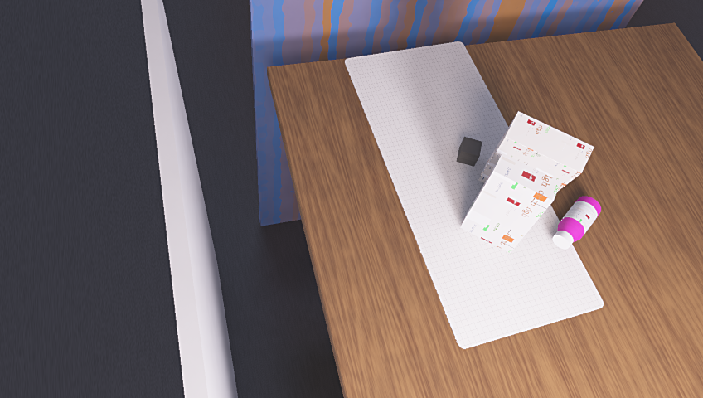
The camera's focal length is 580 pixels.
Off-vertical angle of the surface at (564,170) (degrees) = 20
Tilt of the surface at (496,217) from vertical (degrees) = 0
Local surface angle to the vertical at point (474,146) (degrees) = 90
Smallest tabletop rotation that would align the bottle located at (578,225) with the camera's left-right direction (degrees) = 49
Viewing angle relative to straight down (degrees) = 31
